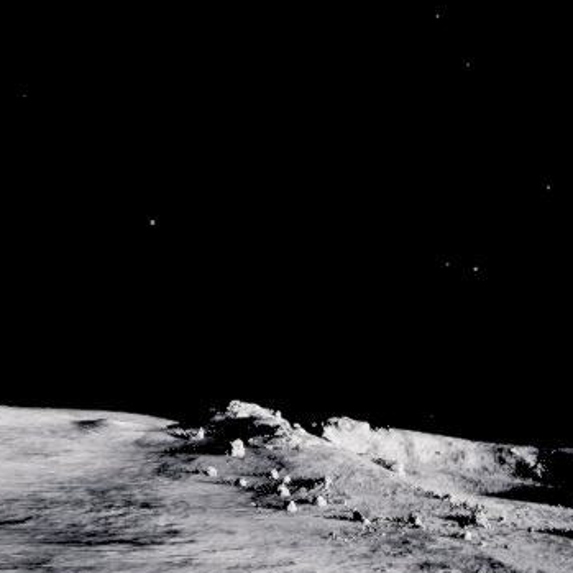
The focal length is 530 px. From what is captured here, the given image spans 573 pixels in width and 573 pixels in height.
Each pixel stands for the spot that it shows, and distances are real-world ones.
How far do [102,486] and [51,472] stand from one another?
1291cm

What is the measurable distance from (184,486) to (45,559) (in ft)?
155

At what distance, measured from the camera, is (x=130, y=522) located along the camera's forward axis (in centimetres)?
3251

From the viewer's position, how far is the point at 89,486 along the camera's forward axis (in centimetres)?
5381

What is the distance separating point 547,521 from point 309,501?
31125 millimetres

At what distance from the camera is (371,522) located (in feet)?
140

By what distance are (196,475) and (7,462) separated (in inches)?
888

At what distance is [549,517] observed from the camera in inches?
2499

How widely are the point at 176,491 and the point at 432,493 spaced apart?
120 feet

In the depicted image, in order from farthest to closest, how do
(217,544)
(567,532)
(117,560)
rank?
1. (567,532)
2. (217,544)
3. (117,560)

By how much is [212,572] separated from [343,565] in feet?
25.7

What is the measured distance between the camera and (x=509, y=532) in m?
46.9

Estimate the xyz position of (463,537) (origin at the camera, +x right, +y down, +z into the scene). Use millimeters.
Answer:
(14359, 20704, 38478)

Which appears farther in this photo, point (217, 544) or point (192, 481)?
point (192, 481)

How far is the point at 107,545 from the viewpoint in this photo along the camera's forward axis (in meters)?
21.9

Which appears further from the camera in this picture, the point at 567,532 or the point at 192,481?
the point at 192,481

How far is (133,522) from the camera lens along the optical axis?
32.6 m

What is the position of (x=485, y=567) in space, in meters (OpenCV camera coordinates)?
(11.08, 15.90, 26.15)

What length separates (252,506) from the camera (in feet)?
156

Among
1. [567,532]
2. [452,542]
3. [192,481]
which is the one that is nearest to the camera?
[452,542]

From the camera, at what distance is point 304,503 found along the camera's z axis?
53.6m

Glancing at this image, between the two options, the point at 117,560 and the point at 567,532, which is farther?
the point at 567,532

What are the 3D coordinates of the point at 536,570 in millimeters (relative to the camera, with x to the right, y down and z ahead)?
(14381, 16616, 26701)
